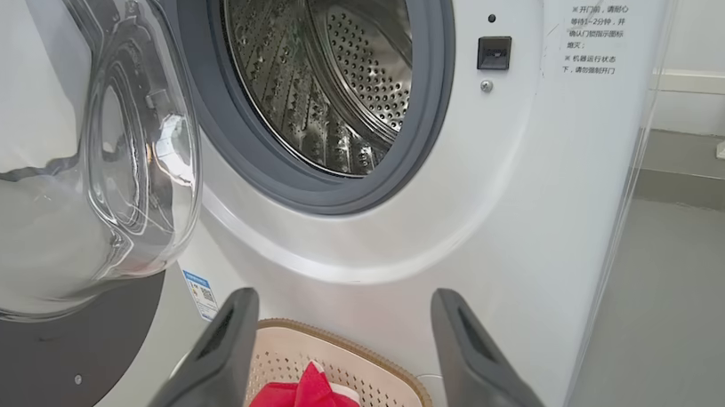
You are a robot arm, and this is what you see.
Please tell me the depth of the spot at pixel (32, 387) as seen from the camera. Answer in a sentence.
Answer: From where the picture was taken, the spot at pixel (32, 387) is about 28.5 cm away.
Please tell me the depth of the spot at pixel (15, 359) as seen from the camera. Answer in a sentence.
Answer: From where the picture was taken, the spot at pixel (15, 359) is about 27.1 cm away.
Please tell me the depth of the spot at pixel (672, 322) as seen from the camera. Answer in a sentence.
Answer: From where the picture was taken, the spot at pixel (672, 322) is about 71.4 cm away.
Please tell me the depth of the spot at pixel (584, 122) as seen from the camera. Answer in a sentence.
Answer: From where the picture was taken, the spot at pixel (584, 122) is about 30.1 cm away.
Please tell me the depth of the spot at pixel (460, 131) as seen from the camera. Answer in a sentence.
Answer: From where the picture was taken, the spot at pixel (460, 131) is about 37.1 cm away.
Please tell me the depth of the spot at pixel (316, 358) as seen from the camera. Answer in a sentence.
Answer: From where the picture was taken, the spot at pixel (316, 358) is about 57.5 cm away.
